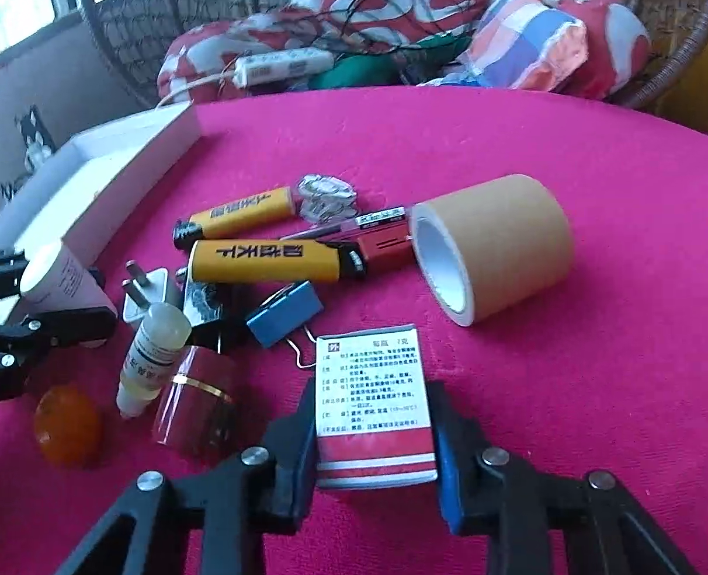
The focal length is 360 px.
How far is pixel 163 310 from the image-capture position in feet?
0.41

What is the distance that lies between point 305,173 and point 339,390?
0.579ft

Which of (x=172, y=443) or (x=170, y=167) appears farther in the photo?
(x=170, y=167)

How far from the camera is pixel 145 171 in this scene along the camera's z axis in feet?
0.82

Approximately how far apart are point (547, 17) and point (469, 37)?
0.899 ft

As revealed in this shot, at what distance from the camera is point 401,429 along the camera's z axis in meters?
0.09

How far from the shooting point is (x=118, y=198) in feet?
0.74

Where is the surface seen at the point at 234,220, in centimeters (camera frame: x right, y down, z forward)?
(-7.0, -3.9, 19.9)

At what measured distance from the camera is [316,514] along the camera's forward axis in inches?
4.12

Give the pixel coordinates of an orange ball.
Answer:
(66, 424)

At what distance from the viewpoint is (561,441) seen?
0.10 meters

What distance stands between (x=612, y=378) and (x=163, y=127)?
35.2 cm

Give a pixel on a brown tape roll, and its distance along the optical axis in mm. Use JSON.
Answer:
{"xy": [496, 244], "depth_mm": 112}

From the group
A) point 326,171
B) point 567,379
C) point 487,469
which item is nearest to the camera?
point 487,469

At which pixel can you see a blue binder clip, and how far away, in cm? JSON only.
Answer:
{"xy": [285, 311], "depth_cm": 14.6}

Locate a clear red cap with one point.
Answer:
[198,401]

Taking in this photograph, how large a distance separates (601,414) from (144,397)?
0.18 m

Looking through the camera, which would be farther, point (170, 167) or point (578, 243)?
point (170, 167)

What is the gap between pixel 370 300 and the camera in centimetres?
15.9

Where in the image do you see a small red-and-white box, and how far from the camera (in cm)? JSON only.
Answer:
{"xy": [374, 408], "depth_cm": 9.5}

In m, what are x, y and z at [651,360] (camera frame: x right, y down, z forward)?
(0.126, 0.031, 0.112)

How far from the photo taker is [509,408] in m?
0.12
